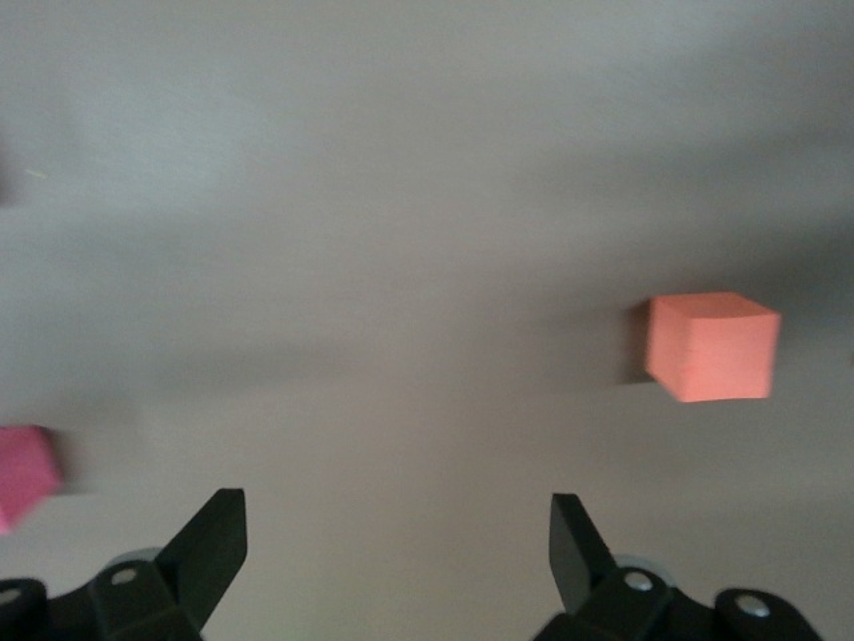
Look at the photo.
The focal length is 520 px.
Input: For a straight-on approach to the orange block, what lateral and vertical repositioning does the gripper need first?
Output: 196 mm right, 37 mm up
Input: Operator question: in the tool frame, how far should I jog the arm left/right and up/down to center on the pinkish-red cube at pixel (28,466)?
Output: 315 mm left, 73 mm down
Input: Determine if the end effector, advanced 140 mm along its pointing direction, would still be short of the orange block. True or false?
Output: true
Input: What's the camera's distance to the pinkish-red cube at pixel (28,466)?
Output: 413 mm
